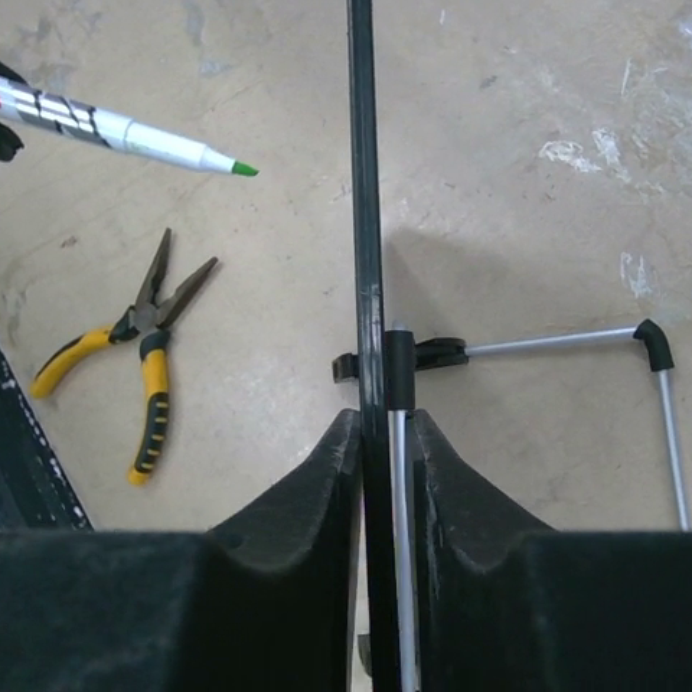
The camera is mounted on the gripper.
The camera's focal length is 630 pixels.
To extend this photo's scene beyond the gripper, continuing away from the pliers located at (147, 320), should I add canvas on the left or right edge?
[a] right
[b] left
[a] right
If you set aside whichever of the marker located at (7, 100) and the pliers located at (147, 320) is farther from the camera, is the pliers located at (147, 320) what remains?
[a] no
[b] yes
[a] no
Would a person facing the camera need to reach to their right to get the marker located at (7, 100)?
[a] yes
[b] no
[a] yes
